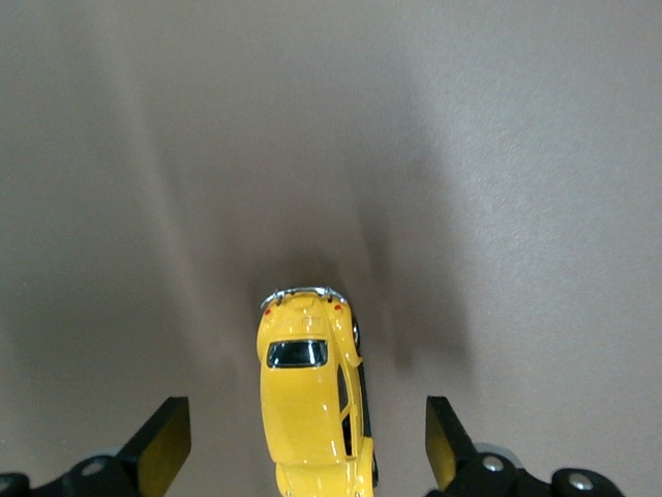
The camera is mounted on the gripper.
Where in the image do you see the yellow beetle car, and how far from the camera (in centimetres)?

(310, 409), 16.6 cm

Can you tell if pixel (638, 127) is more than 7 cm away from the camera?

Yes

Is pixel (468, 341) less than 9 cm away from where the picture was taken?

No

